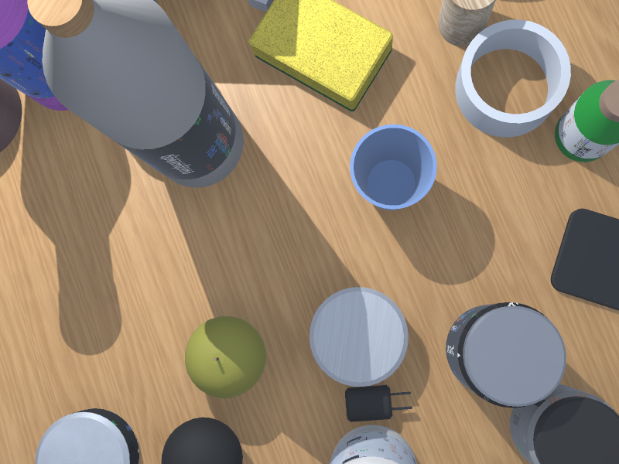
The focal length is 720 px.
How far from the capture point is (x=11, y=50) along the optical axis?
56.4 cm

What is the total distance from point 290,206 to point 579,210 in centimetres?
25.9

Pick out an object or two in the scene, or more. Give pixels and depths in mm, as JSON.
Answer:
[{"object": "can", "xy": [358, 336], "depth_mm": 617}, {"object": "jar", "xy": [507, 353], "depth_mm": 524}, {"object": "sponge", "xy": [323, 47], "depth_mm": 649}]

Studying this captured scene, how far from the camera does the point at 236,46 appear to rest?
0.695 metres

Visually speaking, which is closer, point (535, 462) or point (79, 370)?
point (535, 462)

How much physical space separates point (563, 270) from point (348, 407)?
224 mm

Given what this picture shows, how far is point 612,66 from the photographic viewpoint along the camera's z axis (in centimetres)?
66.1

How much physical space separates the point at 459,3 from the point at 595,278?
26.4cm

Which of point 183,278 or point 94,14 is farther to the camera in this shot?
point 183,278

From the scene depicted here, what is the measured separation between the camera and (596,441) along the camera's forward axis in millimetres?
530

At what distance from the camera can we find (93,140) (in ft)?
2.286

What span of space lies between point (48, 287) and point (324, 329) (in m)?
0.269

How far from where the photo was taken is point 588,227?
2.091ft

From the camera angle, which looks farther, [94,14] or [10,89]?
[10,89]

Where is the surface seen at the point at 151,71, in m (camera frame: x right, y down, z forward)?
(-0.096, -0.098, 0.439)

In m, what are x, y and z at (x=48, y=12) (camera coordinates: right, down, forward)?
(-0.137, -0.115, 0.379)

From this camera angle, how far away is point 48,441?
63.0 centimetres

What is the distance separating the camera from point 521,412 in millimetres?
594
